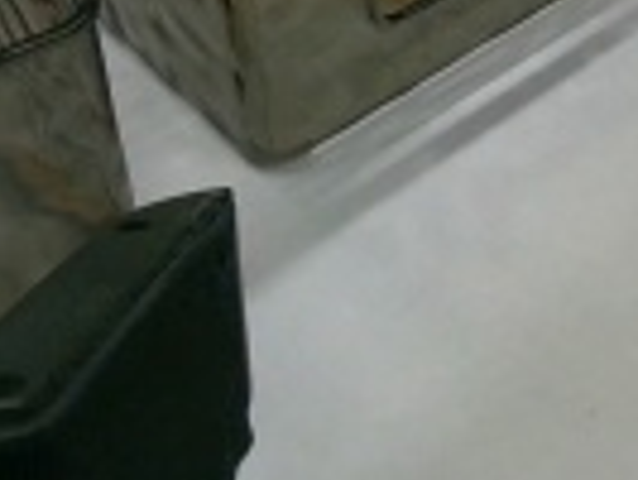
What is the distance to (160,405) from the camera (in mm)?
83

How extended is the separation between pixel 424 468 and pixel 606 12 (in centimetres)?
16.0

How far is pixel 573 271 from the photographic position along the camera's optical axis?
0.25m

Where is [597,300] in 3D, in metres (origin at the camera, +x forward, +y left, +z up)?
(0.245, -0.067, -0.015)

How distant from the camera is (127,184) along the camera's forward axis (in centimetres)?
24.0

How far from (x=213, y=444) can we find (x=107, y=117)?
13.8 centimetres

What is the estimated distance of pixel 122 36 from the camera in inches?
11.79

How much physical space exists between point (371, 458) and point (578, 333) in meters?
0.06

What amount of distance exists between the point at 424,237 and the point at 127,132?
0.273ft

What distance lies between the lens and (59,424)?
70 mm

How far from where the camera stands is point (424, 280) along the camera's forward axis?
252 millimetres

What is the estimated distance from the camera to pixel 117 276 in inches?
3.38

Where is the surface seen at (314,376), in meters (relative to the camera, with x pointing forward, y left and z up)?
(0.239, 0.000, -0.030)

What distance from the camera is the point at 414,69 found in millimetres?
284

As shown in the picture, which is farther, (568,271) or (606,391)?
(568,271)

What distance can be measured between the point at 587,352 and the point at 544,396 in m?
0.02

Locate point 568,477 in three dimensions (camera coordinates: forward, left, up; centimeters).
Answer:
(21.9, -5.3, -5.1)

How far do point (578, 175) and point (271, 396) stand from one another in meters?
0.10

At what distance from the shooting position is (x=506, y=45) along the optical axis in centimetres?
30.1
